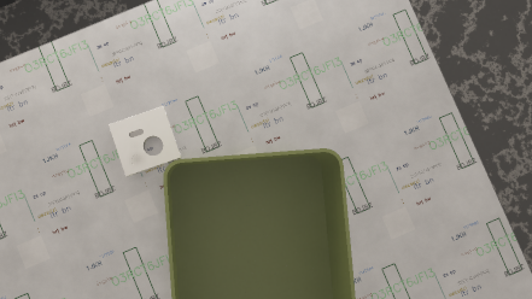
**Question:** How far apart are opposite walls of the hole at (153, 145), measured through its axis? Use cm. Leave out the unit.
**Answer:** 3

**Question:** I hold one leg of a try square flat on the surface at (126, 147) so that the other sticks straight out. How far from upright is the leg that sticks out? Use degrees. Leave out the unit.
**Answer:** 0

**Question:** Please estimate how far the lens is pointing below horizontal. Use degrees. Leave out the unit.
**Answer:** 83

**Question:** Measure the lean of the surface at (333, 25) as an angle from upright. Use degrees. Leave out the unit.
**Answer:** 90

